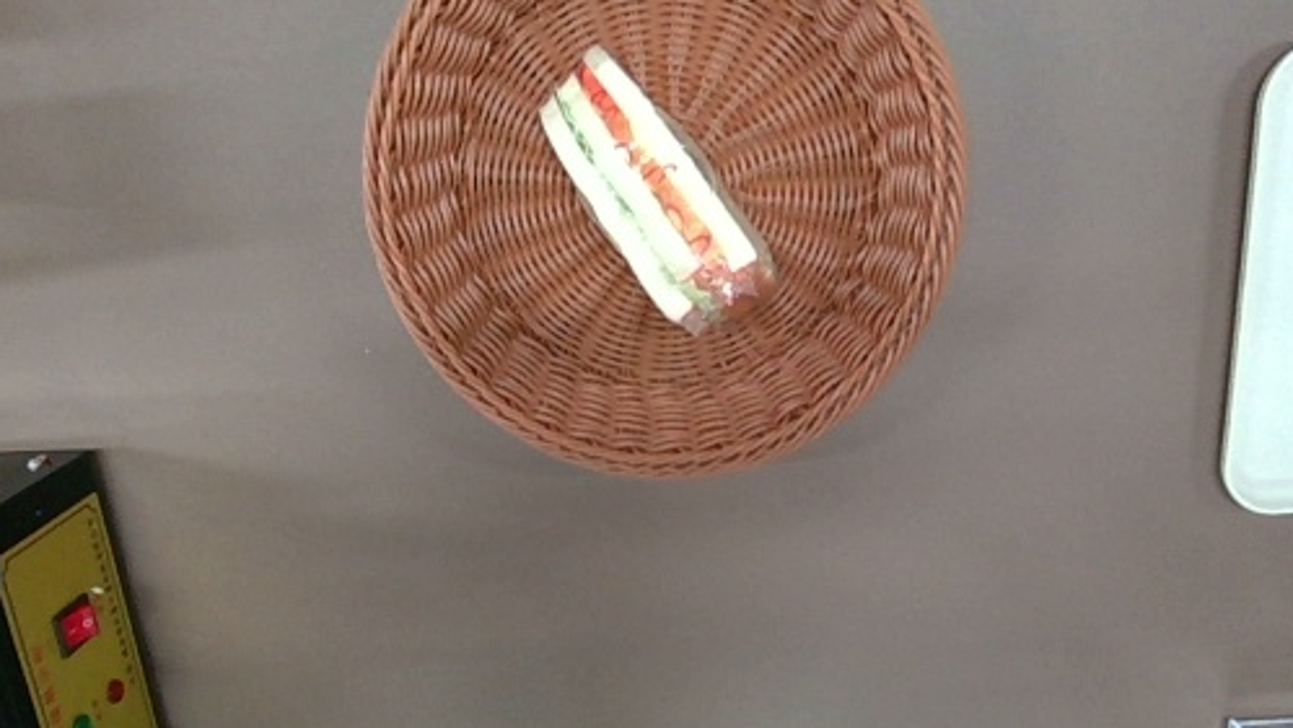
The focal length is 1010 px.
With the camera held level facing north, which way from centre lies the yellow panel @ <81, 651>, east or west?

West

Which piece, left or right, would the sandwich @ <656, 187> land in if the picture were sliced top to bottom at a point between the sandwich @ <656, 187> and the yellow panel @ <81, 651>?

Right

